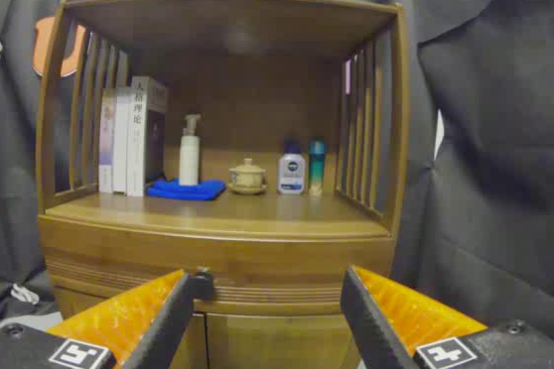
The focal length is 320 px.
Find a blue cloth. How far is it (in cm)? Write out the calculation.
Pixel: (165, 189)
Edge pixels: (148, 188), (222, 190)
Span in the image = √((222 − 148)² + (190 − 188)²) = 74 px
Real span ≈ 15.6 cm
Depth = focal length × real span ÷ span in the image = 320 × 15.6 ÷ 74 = 67.5 cm
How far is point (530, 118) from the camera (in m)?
0.575
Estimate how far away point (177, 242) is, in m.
0.416
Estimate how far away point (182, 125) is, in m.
0.764
